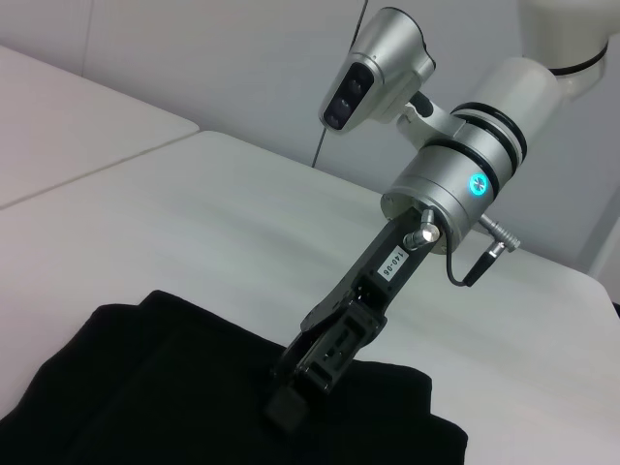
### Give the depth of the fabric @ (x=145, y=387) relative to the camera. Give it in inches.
About 14.0 in

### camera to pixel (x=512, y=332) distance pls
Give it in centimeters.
About 57.3 cm

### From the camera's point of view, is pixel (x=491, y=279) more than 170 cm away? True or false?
False

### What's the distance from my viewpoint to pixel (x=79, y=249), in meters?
About 0.474 m

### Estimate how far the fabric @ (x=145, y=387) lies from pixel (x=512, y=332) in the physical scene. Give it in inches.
About 14.5 in

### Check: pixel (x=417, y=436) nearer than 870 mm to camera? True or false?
True

